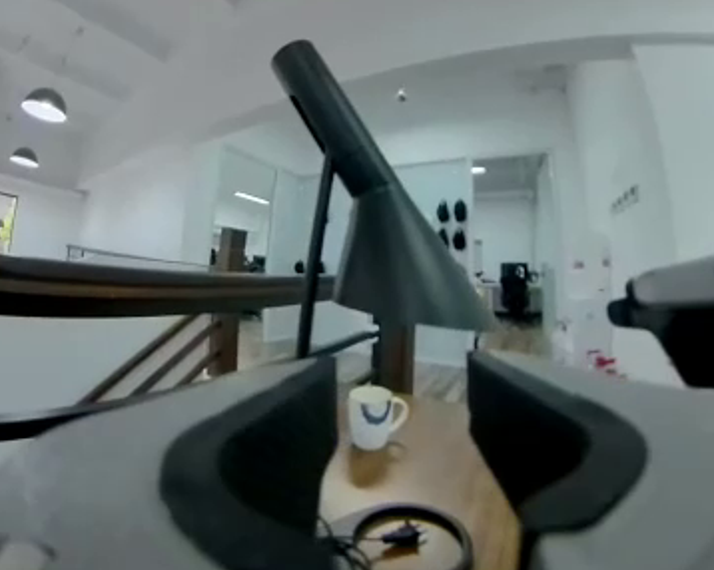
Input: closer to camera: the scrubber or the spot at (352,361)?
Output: Scrubber not visible
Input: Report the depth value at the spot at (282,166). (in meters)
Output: 4.11
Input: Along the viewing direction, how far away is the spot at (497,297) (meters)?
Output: 5.74
